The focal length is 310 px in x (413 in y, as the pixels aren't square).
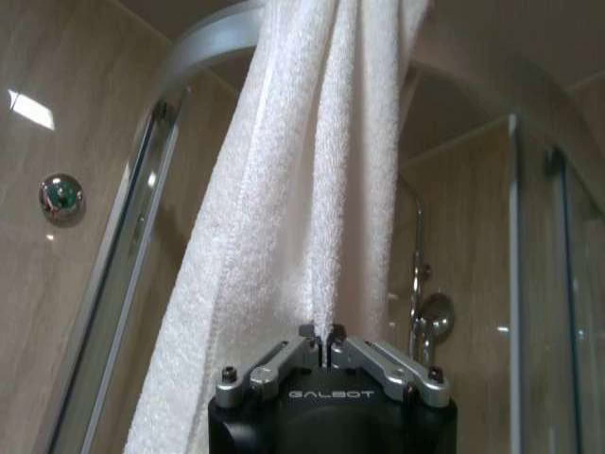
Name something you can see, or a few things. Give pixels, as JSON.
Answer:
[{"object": "white towel", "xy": [294, 218]}]

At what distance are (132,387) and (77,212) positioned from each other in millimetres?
348

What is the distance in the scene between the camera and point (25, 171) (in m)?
0.704

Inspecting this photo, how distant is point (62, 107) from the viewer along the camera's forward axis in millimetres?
754

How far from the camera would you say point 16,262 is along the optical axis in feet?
2.213

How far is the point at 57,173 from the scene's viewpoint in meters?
0.735

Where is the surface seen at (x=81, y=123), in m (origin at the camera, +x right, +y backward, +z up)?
(-0.571, -0.774, 0.204)

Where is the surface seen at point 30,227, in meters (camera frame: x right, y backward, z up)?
(-0.629, -0.695, 0.006)

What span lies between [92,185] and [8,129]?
17.8 centimetres

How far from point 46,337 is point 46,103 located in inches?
16.37

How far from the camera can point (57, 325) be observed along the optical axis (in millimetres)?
694

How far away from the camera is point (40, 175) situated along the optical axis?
0.715 m

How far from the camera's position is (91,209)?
0.762 metres

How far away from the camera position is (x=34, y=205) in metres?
0.707

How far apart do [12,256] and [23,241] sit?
0.097 feet
